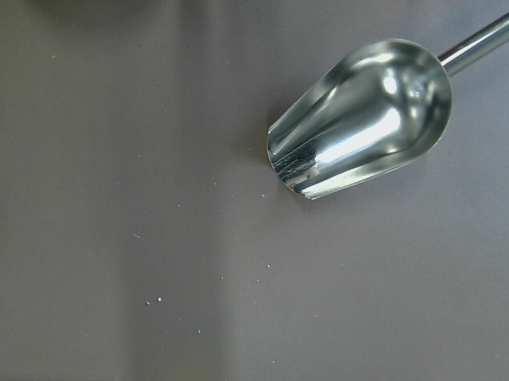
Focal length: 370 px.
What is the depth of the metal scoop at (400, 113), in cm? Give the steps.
Real size ≈ 9.4 cm
Opposite edges: (370, 45), (419, 155)
Size in pixels = √((419 - 370)² + (155 - 45)²) = 120 px
Distance from the camera = focal length · real size / size in pixels = 370 · 9.4 / 120 = 29.0 cm
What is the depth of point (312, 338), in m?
0.327
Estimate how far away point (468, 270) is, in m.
0.321
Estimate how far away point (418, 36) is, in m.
0.314
